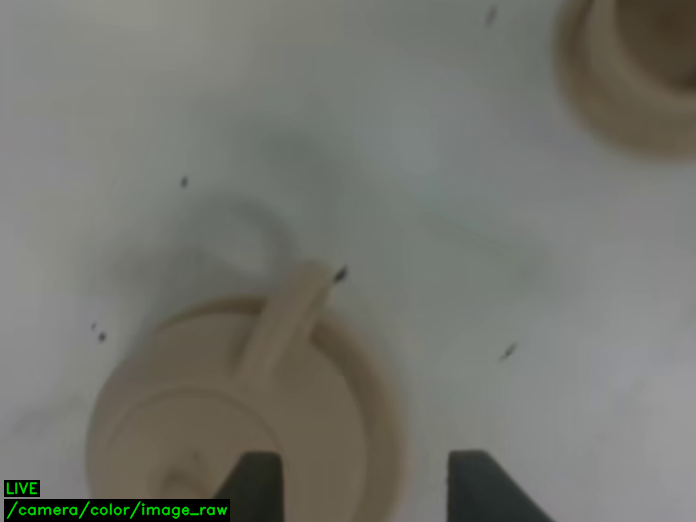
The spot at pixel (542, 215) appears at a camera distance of 26.4 centimetres.
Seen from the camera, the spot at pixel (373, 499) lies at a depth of 27.9 centimetres.
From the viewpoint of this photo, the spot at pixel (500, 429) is 26.8 centimetres away.
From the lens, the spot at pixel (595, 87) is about 26.0 centimetres away.
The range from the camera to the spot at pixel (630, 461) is 26.0 centimetres.
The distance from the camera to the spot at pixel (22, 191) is 30.3 centimetres.
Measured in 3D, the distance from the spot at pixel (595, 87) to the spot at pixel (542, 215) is 4.5 centimetres.
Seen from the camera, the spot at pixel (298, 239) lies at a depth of 28.1 centimetres.
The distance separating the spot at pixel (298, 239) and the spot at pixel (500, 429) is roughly 9.7 centimetres.
